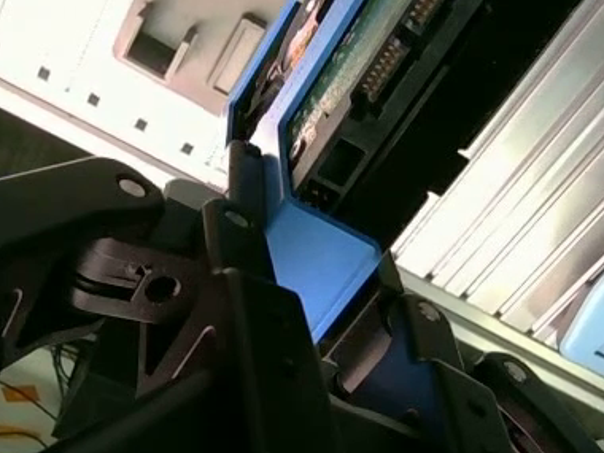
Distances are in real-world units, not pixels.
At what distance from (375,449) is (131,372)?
3.845 ft

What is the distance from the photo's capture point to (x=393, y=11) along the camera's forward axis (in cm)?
13.2

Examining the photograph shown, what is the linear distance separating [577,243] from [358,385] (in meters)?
0.482

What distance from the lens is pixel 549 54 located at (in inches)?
18.79

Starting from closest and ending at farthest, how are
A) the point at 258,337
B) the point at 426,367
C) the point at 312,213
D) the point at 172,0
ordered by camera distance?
the point at 258,337 < the point at 426,367 < the point at 312,213 < the point at 172,0

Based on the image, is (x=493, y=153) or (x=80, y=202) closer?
(x=80, y=202)

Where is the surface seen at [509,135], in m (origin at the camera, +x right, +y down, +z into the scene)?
(0.160, -0.070, 0.504)

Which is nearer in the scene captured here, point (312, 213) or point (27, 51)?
point (312, 213)

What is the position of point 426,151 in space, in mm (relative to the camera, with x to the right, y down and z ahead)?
(26, -15, 134)

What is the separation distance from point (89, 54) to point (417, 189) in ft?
1.262

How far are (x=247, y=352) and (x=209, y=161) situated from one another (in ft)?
1.401

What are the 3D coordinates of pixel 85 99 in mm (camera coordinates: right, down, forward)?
(-165, -97, 471)

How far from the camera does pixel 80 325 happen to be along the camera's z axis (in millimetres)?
103

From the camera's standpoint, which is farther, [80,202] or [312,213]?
[312,213]

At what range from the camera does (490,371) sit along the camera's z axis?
0.125m

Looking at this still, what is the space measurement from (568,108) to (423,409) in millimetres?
450

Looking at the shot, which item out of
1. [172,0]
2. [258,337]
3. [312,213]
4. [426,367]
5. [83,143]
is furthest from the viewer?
[83,143]

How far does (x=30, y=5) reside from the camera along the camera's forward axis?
1.437 ft

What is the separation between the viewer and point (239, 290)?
0.093 m

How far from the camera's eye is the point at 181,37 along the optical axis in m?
0.445

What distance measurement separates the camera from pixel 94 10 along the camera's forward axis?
0.443 metres

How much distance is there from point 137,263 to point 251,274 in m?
0.020

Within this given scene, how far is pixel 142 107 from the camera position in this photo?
0.477 metres
